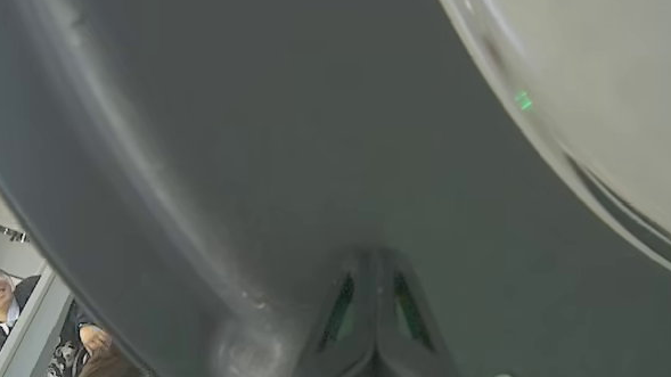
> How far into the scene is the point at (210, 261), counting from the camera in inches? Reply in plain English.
Seen from the camera, the point at (210, 261) lies at a depth of 4.2in.
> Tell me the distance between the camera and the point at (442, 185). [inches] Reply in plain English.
In camera coordinates, the point at (442, 185) has a depth of 4.6in.
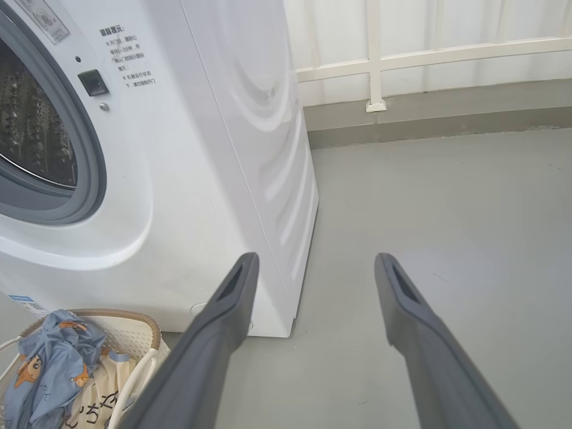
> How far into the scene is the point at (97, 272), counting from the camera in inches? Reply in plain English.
Seen from the camera, the point at (97, 272) lies at a depth of 18.3in.
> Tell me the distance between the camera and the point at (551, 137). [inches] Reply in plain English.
In camera coordinates, the point at (551, 137) has a depth of 30.9in.
